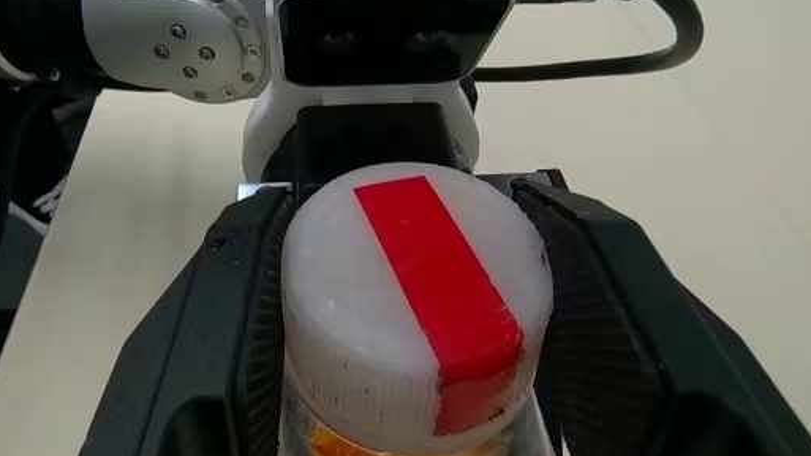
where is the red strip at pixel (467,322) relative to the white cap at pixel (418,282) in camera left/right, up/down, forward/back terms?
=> 5 millimeters to the right, 4 millimeters down, 4 millimeters back
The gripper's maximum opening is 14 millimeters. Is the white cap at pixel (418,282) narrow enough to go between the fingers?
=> nope
